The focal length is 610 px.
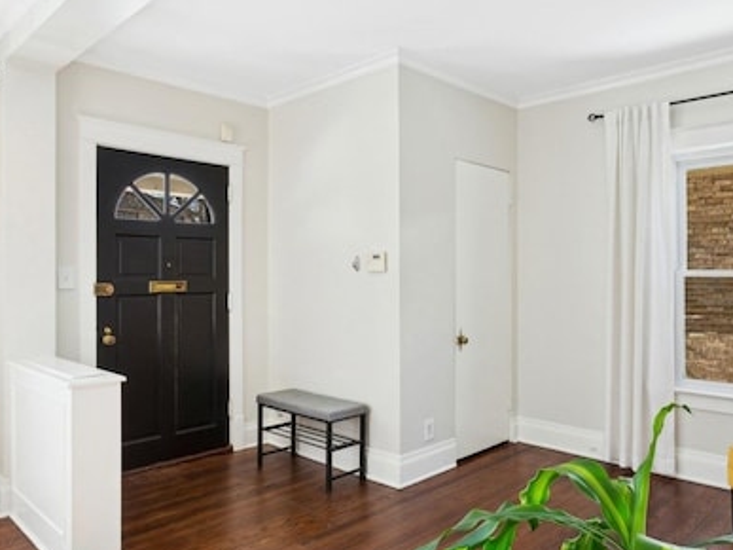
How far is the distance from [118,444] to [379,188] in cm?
208

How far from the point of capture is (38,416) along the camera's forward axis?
3.21 meters

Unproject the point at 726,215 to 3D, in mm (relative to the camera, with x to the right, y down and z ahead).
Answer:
(2320, -385, 3725)

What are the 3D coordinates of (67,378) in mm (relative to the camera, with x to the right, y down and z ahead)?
(-1308, 459, 2881)

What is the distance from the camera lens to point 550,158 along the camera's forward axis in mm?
4535

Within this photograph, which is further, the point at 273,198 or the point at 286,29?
the point at 273,198

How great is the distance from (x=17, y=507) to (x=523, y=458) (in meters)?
3.09

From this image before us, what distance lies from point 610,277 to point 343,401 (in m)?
1.99

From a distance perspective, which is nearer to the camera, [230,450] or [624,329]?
[624,329]

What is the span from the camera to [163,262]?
4.39m

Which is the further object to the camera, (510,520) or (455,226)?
(455,226)

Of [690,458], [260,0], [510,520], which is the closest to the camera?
[510,520]

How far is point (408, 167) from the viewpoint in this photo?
3.90m

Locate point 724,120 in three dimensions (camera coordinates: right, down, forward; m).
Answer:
(2.22, -0.96, 3.60)

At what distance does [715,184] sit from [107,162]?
12.9 feet

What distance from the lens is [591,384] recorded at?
4.26m

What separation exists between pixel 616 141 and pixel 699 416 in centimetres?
189

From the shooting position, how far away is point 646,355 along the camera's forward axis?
383cm

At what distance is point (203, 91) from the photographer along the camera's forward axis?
4.56 m

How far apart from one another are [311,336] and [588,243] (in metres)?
2.11

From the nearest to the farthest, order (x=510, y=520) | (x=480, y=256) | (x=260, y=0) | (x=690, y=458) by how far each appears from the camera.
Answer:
(x=510, y=520) < (x=260, y=0) < (x=690, y=458) < (x=480, y=256)

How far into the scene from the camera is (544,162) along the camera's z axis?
4574 mm

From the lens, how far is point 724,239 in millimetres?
3739
